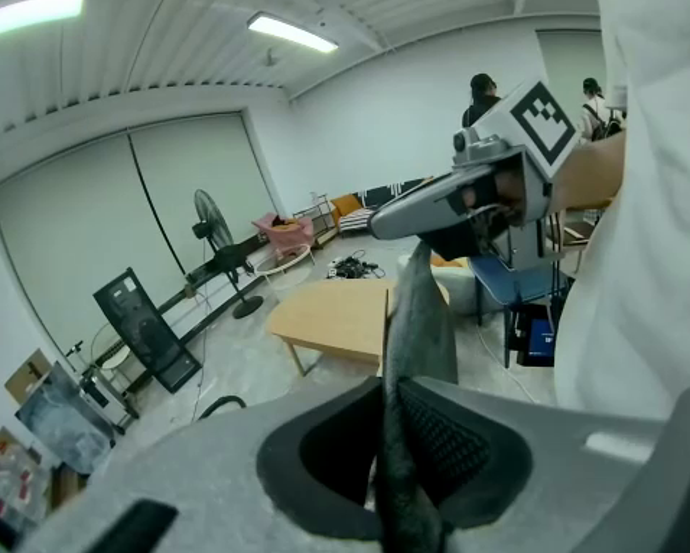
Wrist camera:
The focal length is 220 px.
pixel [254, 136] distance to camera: 3083 mm
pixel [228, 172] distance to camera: 2984 mm
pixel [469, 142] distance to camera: 154 mm
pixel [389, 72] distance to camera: 2423 mm
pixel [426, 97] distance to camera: 2387 mm
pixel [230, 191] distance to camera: 3042 mm
